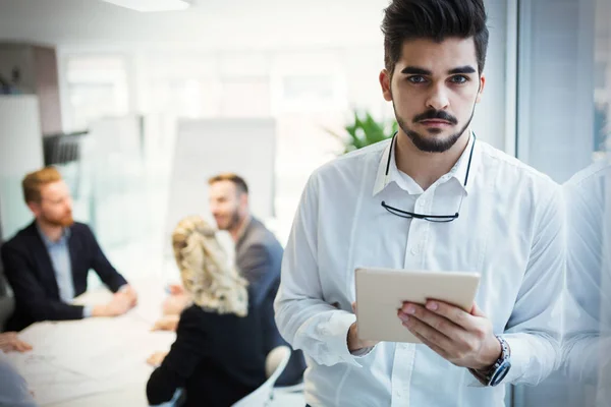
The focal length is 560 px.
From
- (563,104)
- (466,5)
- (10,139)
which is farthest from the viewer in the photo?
(10,139)

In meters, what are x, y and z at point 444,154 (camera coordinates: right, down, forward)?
(0.33, -0.12, 1.31)

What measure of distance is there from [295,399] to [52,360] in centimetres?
111

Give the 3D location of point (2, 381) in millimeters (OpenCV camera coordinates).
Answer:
(-1338, 785, 2457)

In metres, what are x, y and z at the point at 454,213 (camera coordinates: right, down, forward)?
(0.35, 0.02, 1.31)

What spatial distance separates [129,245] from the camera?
256 cm

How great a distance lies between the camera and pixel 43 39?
7.80 ft

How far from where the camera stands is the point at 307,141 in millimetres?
2535

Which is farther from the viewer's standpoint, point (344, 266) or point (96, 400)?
point (96, 400)

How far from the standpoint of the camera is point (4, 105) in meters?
2.36

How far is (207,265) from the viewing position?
2.54m

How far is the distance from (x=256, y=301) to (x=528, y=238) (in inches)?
59.1

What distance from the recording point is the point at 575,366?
4.15 ft

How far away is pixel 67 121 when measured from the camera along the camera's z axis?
2459mm

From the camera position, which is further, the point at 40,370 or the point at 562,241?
the point at 40,370

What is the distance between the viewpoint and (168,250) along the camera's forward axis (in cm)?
257

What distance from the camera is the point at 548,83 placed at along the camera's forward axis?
5.23 ft

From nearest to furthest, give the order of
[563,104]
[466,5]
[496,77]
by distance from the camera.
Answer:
[466,5] → [563,104] → [496,77]

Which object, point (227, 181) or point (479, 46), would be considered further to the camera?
point (227, 181)

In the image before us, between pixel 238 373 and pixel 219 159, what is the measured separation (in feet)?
3.23

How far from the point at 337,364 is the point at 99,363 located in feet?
5.07

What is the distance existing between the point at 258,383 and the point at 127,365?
591 millimetres

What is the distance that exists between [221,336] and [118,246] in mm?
626
